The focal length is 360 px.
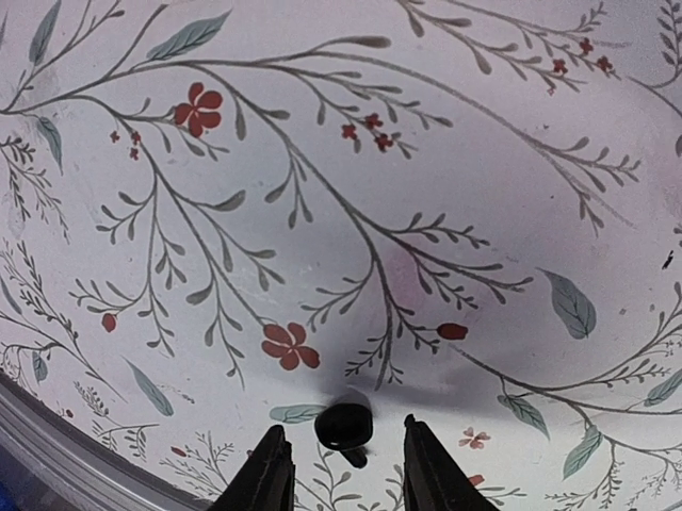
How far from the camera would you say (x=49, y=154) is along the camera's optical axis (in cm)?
10.4

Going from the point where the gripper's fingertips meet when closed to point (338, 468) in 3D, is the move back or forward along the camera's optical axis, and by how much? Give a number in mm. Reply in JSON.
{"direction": "forward", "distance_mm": 29}

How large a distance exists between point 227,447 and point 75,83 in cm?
15.2

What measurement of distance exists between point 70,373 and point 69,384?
0.012 m

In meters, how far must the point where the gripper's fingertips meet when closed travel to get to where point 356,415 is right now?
0.013

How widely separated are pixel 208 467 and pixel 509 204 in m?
0.162

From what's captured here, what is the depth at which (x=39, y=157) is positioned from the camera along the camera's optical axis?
0.347ft

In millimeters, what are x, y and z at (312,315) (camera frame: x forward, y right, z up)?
(102, -8, -18)

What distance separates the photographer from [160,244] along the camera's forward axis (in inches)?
4.13

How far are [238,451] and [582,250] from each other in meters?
0.143

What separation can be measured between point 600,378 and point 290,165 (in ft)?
0.371

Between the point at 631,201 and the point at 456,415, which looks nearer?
the point at 631,201

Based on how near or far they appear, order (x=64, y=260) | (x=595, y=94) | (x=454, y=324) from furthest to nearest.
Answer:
(x=64, y=260)
(x=454, y=324)
(x=595, y=94)

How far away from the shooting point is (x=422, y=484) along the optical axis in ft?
0.239

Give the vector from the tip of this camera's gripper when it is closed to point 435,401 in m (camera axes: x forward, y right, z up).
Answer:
(0.010, 0.027, 0.006)

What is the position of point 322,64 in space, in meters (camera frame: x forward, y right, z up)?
(0.080, -0.005, 0.045)

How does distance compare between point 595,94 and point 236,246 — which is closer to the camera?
point 595,94

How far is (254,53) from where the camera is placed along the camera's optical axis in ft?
0.267

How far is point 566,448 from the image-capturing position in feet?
0.332

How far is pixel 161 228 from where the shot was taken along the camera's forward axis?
103 millimetres

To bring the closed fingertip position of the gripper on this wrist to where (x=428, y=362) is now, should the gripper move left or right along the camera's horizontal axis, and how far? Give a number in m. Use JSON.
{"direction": "right", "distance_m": 0.024}

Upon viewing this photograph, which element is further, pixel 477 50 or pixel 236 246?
pixel 236 246

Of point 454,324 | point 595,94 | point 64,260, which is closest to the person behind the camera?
point 595,94

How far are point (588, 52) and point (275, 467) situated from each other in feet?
0.412

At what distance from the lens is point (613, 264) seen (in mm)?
80

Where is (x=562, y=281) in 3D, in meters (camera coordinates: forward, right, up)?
(0.084, 0.058, -0.008)

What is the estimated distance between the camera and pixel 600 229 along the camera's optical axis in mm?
78
